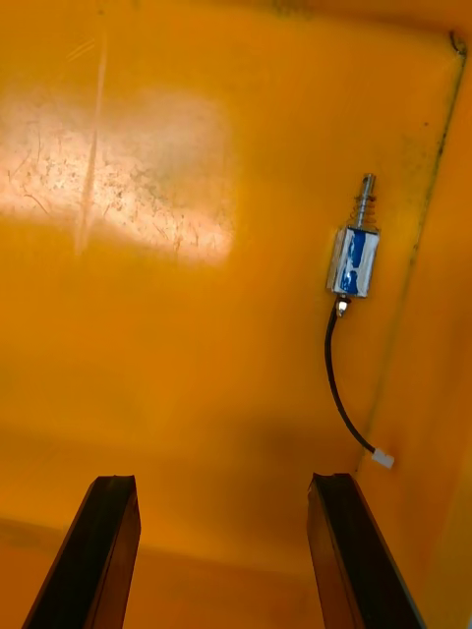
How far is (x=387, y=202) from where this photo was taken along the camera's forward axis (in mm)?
173

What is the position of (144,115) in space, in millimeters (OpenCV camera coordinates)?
(-37, -85, 173)

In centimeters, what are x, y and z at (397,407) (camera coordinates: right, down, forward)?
(7.6, 4.5, 17.0)

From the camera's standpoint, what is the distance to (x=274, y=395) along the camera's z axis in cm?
18.9

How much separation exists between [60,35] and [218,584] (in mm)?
272

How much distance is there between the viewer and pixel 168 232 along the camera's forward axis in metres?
0.180

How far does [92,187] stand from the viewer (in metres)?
0.178

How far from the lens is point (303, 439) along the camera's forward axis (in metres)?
0.191

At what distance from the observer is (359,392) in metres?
0.186

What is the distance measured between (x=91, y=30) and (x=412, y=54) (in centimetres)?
14.0

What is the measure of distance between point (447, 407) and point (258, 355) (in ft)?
0.268

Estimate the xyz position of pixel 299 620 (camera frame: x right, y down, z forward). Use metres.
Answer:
(0.035, 0.151, 0.182)

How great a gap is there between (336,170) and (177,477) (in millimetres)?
168

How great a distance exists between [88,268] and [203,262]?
0.180ft

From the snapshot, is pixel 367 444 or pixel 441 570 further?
pixel 367 444

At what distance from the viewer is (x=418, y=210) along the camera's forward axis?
17.3 centimetres

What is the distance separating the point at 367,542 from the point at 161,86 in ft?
0.598

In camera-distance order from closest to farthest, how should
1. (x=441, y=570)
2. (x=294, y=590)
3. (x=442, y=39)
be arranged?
1. (x=441, y=570)
2. (x=442, y=39)
3. (x=294, y=590)

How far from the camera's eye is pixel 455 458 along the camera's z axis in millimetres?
127

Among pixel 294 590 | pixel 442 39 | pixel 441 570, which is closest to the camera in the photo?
pixel 441 570

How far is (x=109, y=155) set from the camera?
17.6 cm

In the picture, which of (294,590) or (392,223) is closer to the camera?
(392,223)
